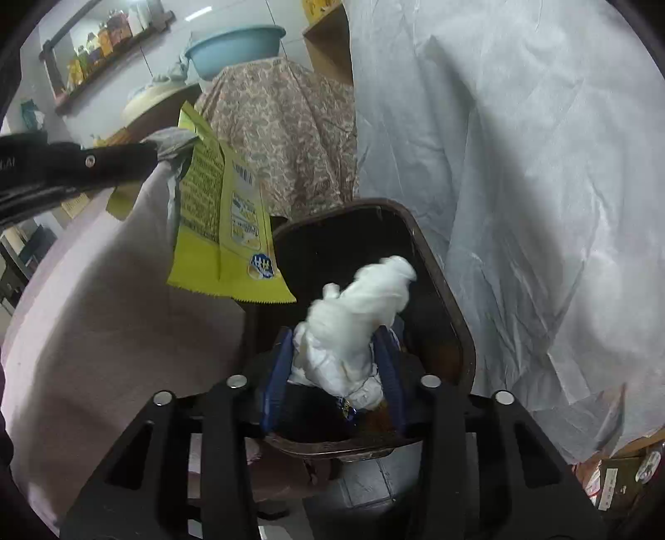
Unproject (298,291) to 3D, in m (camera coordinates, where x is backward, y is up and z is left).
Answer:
(-0.414, -0.038, 0.057)

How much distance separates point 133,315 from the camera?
0.14 metres

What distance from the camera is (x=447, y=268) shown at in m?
0.36

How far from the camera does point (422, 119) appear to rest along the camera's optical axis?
1.035 feet

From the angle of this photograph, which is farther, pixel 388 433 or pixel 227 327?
pixel 227 327

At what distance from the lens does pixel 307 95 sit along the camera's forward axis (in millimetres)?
618

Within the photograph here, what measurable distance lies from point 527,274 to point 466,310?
0.615 feet

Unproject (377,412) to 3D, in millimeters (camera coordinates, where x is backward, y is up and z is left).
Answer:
(-342, -220, -67)

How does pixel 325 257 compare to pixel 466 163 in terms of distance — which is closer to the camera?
pixel 466 163

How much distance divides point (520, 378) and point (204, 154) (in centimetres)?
36.0

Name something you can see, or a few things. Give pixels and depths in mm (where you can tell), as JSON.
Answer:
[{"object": "crumpled white tissue", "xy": [357, 315], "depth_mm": 115}, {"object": "dark bin", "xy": [452, 315], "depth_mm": 203}, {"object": "yellow snack wrapper", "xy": [224, 224]}]

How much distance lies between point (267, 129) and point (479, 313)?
2.262ft

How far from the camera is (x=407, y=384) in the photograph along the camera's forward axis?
77 mm

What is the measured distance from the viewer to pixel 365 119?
18.22 inches

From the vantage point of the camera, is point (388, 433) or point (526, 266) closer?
point (388, 433)

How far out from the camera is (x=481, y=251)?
28.1 cm

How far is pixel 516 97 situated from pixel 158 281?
1.008ft

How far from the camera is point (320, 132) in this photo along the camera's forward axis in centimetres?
69.6
